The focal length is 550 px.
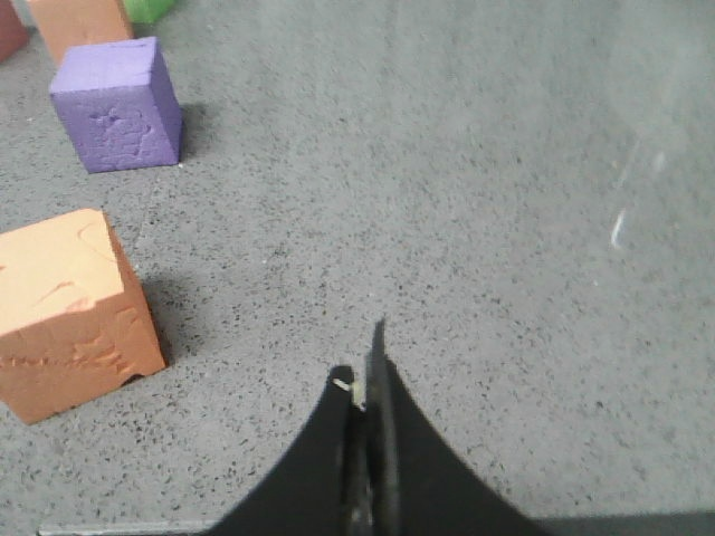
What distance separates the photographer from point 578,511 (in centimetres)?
21.4

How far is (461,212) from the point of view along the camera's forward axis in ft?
1.08

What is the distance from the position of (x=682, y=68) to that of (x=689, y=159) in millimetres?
119

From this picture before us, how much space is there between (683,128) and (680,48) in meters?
0.12

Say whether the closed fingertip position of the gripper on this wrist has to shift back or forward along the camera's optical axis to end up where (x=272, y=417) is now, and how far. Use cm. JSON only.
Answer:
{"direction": "forward", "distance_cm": 12.8}

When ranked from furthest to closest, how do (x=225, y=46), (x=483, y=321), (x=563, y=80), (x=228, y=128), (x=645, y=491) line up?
(x=225, y=46) → (x=563, y=80) → (x=228, y=128) → (x=483, y=321) → (x=645, y=491)

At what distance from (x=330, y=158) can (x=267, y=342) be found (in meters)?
0.15

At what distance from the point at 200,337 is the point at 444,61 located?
0.31 m

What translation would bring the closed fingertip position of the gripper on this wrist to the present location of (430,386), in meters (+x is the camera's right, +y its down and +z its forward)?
(0.032, 0.028, 0.135)

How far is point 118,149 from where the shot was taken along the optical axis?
0.35 m

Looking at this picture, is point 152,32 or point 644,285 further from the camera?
point 152,32

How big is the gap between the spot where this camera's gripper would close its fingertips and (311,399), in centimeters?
13.9

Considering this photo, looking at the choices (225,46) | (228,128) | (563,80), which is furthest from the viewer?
(225,46)

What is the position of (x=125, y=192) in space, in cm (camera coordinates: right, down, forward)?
(-14.5, -4.0, 35.2)

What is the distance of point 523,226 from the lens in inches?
12.62

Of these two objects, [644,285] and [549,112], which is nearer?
[644,285]

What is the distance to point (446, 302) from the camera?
0.934 ft

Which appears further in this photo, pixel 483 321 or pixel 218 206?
pixel 218 206

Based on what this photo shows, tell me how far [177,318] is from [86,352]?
56 mm

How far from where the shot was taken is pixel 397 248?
0.31m

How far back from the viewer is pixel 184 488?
224mm

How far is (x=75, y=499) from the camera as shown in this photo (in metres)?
0.22

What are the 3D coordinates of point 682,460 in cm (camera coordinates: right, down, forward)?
(13.4, 8.4, 22.6)

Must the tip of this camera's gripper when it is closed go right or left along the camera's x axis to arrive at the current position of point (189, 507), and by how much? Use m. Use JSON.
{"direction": "left", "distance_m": 0.068}

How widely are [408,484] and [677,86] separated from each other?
44.5cm

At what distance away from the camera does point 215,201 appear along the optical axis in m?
0.34

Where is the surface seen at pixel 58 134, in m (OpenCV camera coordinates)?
(-0.212, -0.086, 0.398)
